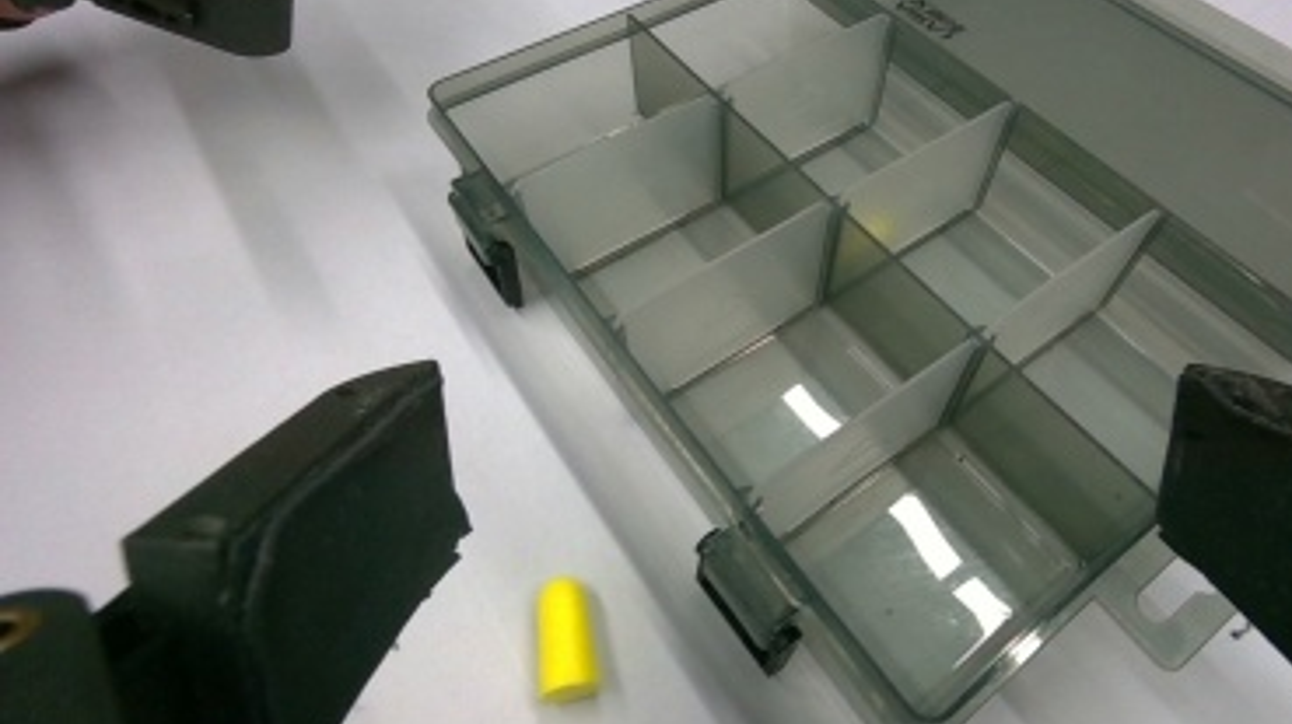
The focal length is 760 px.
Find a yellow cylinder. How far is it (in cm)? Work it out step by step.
Pixel: (568, 638)
Opposite edges: (570, 578), (570, 701)
Size in pixels = 701 - 578 = 123 px
Actual size ~ 2.5 cm
Distance = focal length * actual size / size in pixels = 760 * 2.5 / 123 = 15.4 cm
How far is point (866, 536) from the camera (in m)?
0.180
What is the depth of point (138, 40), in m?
0.278
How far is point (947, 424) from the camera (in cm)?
19.2
